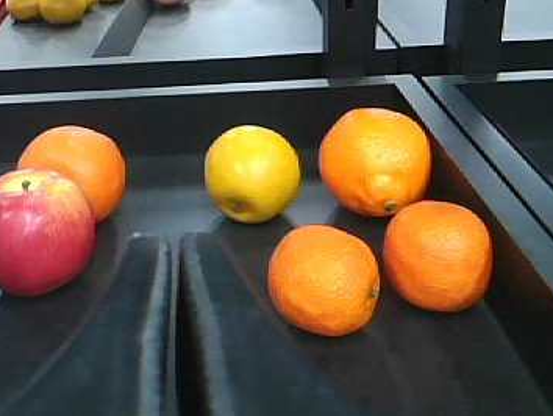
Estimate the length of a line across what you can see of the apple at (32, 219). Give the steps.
Real size ≈ 9.7 cm
Edge pixels: (32, 169), (32, 294)
Size in the image = 294 − 169 = 125 px
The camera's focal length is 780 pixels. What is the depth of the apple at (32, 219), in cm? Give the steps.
Depth = focal length × real size / size in the image = 780 × 9.7 / 125 = 60.5 cm
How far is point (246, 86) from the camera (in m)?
0.805
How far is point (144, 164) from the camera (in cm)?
80.6
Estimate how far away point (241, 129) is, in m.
0.680
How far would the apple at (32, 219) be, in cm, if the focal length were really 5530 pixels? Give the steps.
Depth = focal length × real size / size in the image = 5530 × 9.7 / 125 = 429.1 cm
